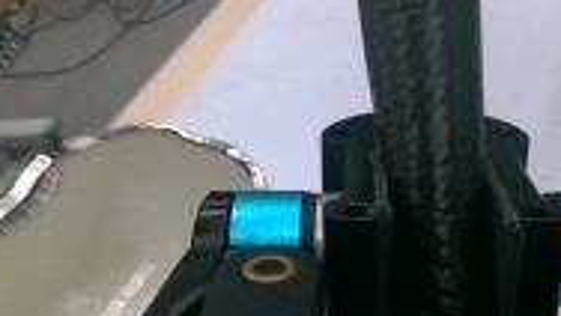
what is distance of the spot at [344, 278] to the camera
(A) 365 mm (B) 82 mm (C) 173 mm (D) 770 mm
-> (B) 82 mm
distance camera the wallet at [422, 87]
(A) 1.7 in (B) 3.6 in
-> (B) 3.6 in
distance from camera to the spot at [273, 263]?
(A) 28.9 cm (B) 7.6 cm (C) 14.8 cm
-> (B) 7.6 cm
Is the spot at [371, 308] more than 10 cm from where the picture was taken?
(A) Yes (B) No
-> (B) No
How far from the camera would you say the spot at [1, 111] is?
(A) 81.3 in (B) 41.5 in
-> (A) 81.3 in
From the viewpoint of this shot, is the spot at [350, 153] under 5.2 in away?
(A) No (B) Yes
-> (B) Yes
